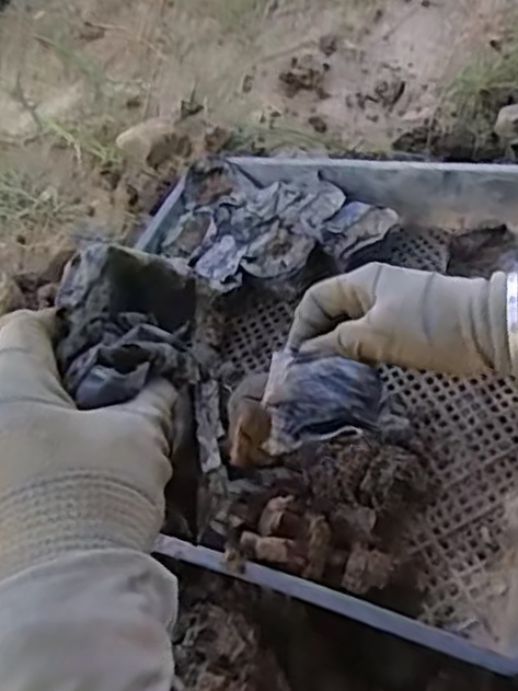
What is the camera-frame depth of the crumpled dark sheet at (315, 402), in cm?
42.2
